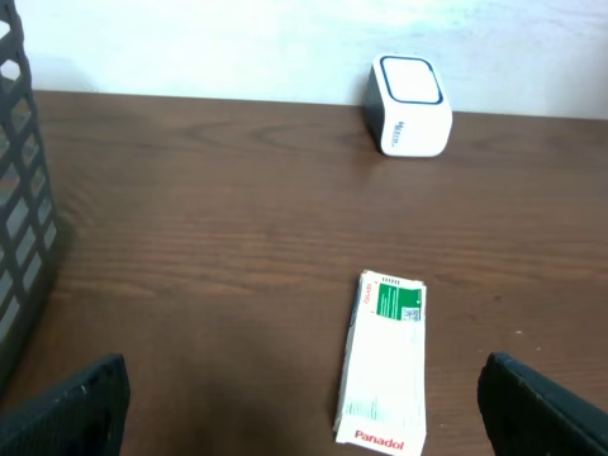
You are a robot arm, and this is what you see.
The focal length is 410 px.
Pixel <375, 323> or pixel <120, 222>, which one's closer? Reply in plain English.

Pixel <375, 323> is closest.

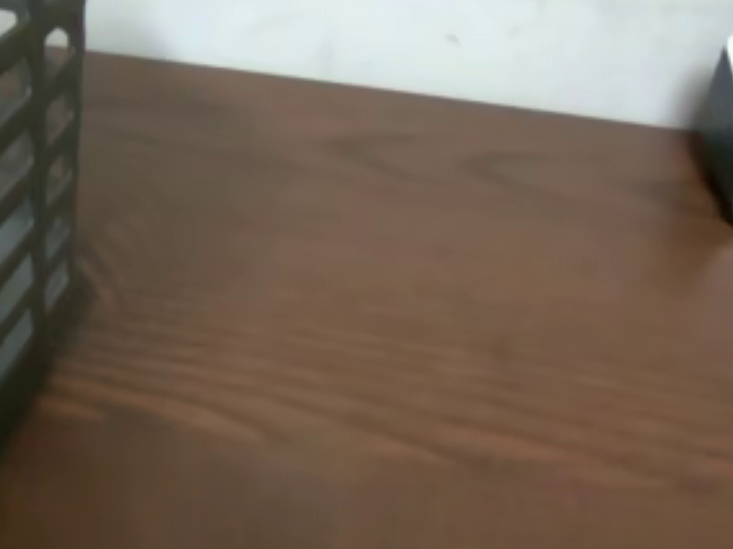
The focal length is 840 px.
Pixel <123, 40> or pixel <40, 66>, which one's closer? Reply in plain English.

Pixel <40, 66> is closest.

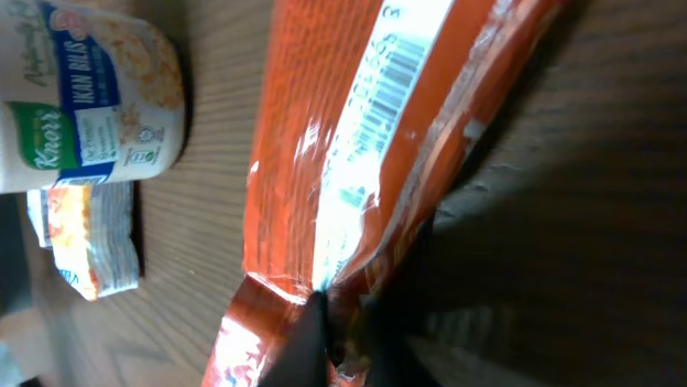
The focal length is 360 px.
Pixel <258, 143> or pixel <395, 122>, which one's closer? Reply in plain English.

Pixel <395, 122> is closest.

